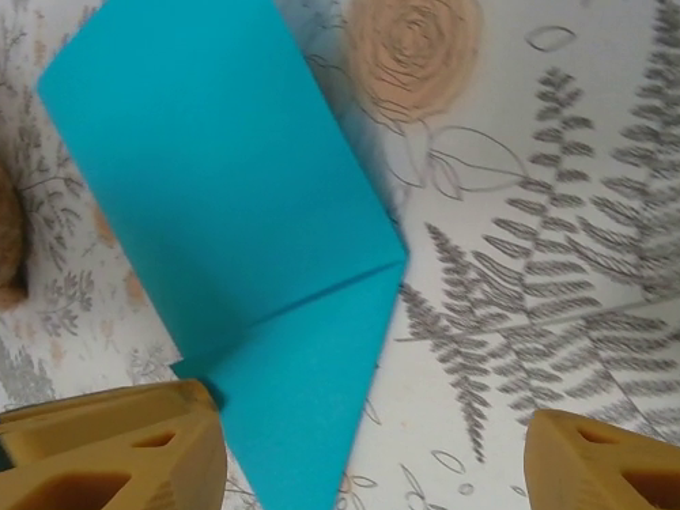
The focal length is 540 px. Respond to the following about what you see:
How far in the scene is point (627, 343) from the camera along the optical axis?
0.341 ft

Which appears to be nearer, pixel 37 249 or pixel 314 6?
pixel 314 6

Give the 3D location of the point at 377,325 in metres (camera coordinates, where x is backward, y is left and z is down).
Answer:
(-0.148, -0.010, 0.019)

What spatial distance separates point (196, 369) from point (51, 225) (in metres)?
0.18

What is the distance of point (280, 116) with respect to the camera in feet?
0.47

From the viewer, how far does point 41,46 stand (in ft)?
0.91

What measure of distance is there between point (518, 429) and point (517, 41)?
8.8cm

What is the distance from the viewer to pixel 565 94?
0.10 meters

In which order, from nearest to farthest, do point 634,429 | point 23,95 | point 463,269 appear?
point 634,429 < point 463,269 < point 23,95

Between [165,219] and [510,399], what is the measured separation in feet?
0.39

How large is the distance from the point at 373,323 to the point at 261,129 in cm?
6.1

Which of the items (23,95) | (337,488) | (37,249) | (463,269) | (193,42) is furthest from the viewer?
(37,249)

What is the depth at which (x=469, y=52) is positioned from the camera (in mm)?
116

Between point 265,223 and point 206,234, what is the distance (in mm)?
24

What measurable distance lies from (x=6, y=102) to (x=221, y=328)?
252mm

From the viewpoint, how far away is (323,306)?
154 mm

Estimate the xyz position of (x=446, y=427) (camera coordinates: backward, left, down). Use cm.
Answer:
(-14.1, -2.8, 4.6)

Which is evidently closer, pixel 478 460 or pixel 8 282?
pixel 478 460

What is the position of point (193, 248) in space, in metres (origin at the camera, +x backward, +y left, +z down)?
(-0.172, 0.046, -0.002)

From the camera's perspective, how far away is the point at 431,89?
0.12 m

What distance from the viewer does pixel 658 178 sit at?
0.309ft

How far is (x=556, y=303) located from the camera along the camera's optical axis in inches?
4.44

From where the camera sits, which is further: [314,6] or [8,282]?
[8,282]
